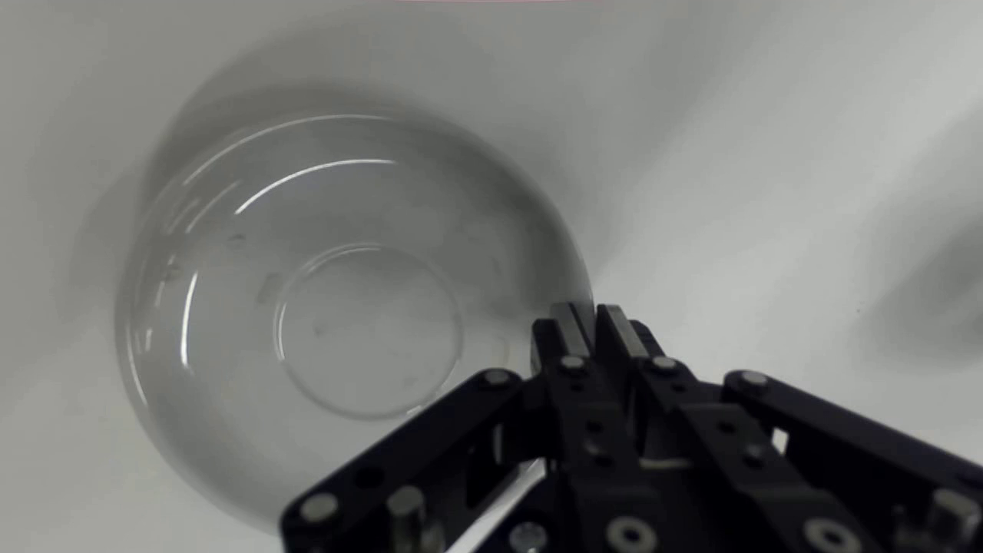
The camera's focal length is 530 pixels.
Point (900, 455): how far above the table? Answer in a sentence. Its height is 9.5 cm.
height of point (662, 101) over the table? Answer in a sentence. Its height is 0.0 cm.
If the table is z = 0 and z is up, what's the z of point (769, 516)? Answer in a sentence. Its height is 11.5 cm.
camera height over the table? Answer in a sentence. The camera is at 17.4 cm.
